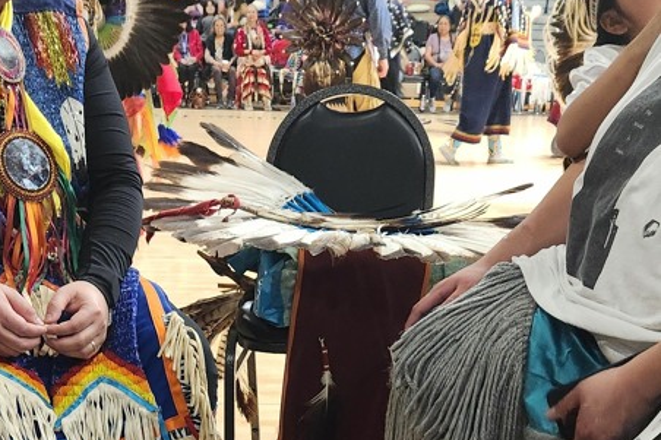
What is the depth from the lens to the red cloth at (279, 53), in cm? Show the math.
Edges: (282, 38), (279, 68)
Physical size parallel to the image plane ≈ 34.4 cm
Apparent size = √((282 - 279)² + (68 - 38)²) = 30 px
Focal length ≈ 980 px
Distance = focal length · physical size / apparent size = 980 · 34.4 / 30 = 1123.7 cm
